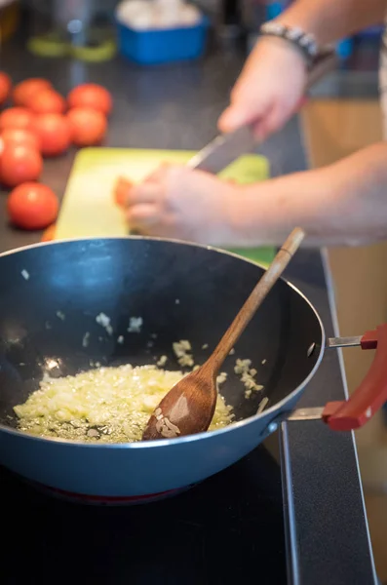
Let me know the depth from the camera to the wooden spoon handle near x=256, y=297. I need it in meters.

about 1.135 meters

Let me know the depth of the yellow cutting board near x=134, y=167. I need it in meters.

about 1.632 meters

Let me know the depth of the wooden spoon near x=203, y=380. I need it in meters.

about 1.132 meters

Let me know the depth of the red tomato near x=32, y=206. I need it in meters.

about 1.446 meters

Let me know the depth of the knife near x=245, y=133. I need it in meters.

about 1.580 meters

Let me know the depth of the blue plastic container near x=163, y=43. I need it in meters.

about 1.996 meters

